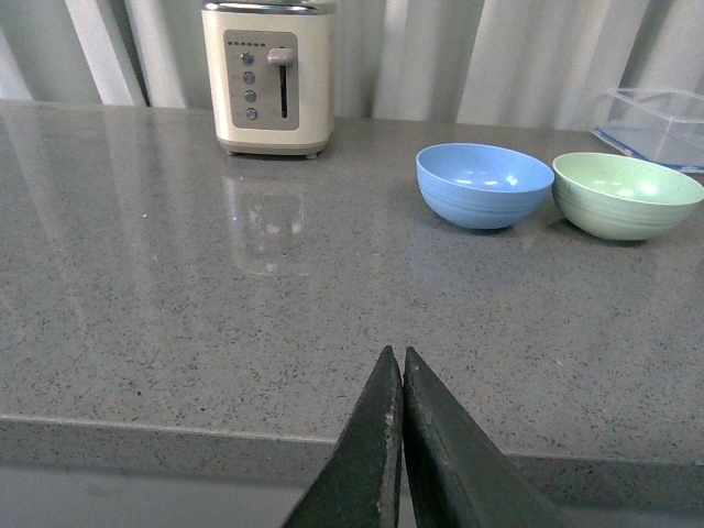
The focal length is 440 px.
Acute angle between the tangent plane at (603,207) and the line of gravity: 14 deg
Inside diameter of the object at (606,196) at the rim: 12.5 cm
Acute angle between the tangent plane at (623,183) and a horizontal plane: 46 deg
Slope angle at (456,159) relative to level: 64 deg
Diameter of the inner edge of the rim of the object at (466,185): 12.7 cm
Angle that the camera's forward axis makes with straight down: 58 deg
